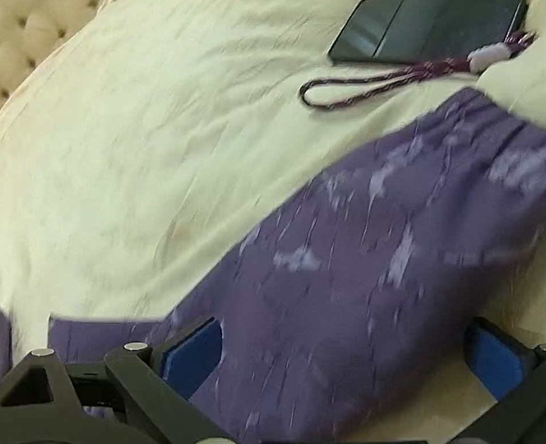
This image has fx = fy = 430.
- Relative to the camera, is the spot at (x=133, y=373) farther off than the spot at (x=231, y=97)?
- No.
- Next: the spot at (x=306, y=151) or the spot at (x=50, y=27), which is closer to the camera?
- The spot at (x=306, y=151).
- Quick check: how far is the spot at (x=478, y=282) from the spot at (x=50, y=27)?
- 170.1 cm.
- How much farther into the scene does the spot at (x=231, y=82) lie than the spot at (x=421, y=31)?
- 10.0 cm.
